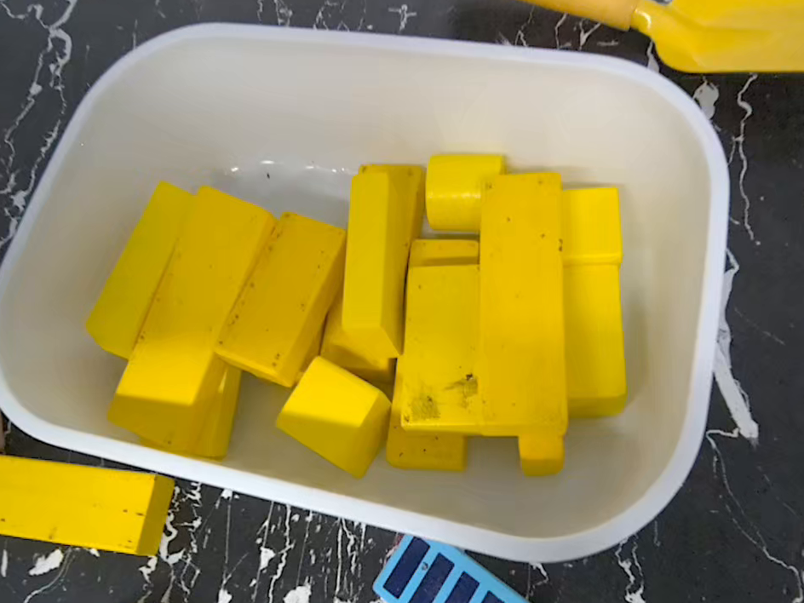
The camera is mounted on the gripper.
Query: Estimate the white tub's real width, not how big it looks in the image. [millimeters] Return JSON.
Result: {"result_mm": 164}
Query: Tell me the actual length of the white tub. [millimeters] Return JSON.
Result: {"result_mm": 245}
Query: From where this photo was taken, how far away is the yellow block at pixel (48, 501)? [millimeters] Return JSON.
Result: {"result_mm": 232}
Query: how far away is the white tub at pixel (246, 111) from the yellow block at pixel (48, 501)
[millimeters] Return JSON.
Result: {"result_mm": 174}
